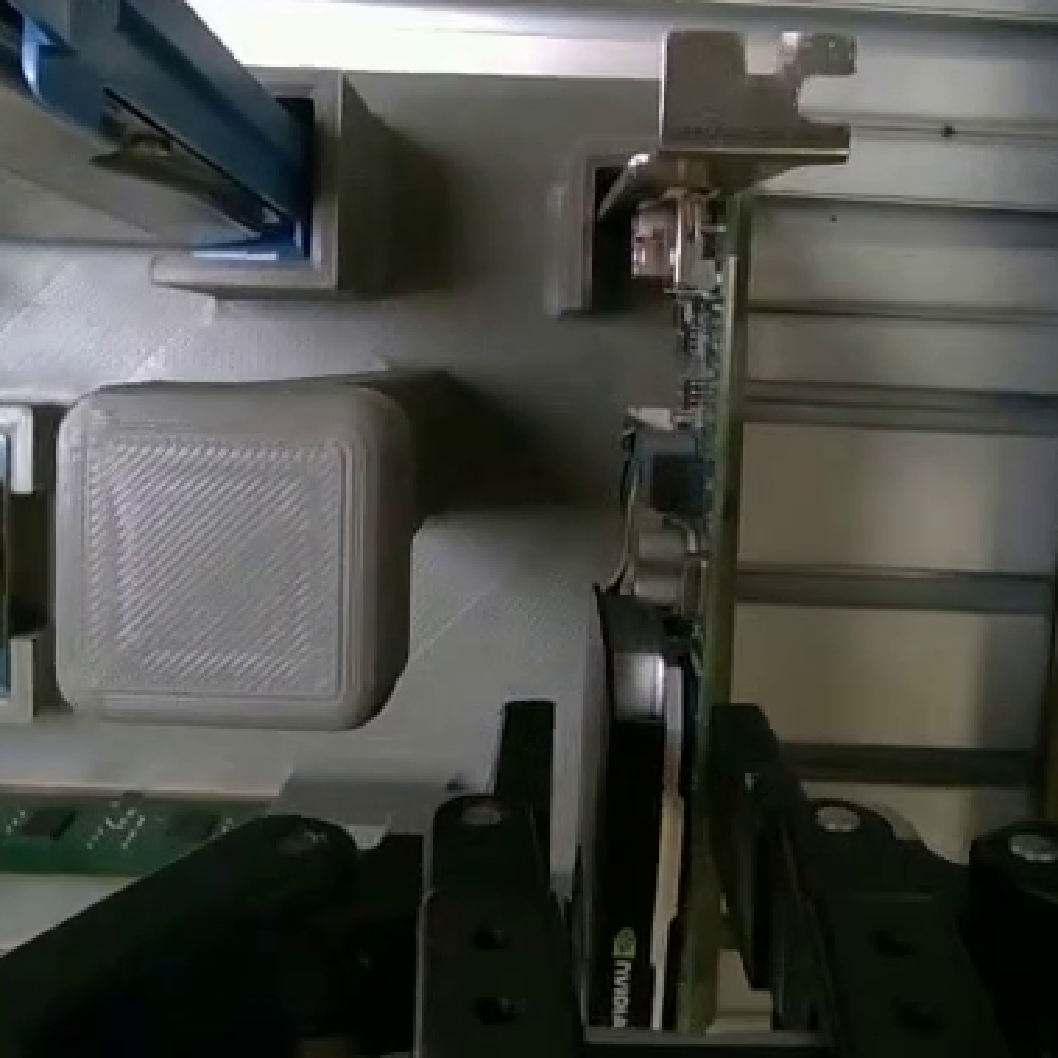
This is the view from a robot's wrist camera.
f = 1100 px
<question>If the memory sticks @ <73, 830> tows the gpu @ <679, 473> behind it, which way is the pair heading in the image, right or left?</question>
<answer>left</answer>
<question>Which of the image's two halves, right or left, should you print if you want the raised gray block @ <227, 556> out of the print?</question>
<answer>right</answer>
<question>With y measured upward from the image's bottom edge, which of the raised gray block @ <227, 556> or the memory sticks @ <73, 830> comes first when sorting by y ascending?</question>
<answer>the memory sticks</answer>
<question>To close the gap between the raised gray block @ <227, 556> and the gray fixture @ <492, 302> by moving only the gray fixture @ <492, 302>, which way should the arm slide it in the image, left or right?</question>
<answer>left</answer>
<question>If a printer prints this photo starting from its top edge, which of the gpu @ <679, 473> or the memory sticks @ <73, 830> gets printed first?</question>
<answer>the gpu</answer>
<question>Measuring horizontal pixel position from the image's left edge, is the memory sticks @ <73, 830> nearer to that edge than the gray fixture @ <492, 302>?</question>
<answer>yes</answer>
